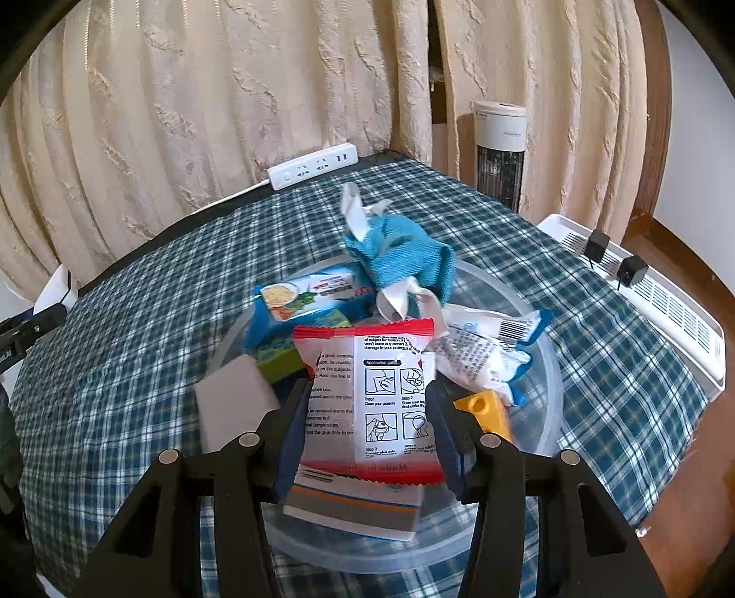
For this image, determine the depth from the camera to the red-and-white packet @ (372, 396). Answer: Approx. 11.2 centimetres.
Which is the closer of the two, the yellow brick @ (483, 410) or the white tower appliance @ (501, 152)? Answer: The yellow brick.
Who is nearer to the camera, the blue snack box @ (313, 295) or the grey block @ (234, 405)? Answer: The grey block.
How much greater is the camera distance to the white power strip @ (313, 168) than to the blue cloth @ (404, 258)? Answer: Approx. 38.1 centimetres.
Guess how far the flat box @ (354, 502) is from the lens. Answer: Approx. 10.8 centimetres.
